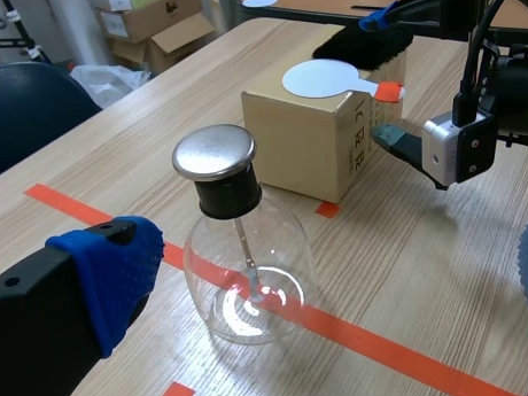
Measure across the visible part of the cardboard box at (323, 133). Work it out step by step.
True size ≈ 13.4 cm
Edge pixels: (270, 69), (357, 173)
Apparent size = √((357 - 270)² + (173 - 69)²) = 136 px
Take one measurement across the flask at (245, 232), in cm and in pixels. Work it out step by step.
True size ≈ 7.9 cm
Edge pixels: (186, 241), (300, 225)
Apparent size = √((300 - 186)² + (241 - 225)²) = 115 px
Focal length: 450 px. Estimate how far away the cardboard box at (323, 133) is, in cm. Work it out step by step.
Depth = focal length · true size / apparent size = 450 · 13.4 / 136 = 44.3 cm
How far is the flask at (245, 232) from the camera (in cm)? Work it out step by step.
Depth = focal length · true size / apparent size = 450 · 7.9 / 115 = 30.9 cm
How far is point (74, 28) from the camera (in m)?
2.14
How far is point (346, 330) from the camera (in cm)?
34.4
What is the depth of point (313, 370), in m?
0.32
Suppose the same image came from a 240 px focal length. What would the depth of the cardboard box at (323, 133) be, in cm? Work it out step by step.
Depth = focal length · true size / apparent size = 240 · 13.4 / 136 = 23.6 cm
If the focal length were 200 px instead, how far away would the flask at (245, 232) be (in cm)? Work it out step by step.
Depth = focal length · true size / apparent size = 200 · 7.9 / 115 = 13.7 cm
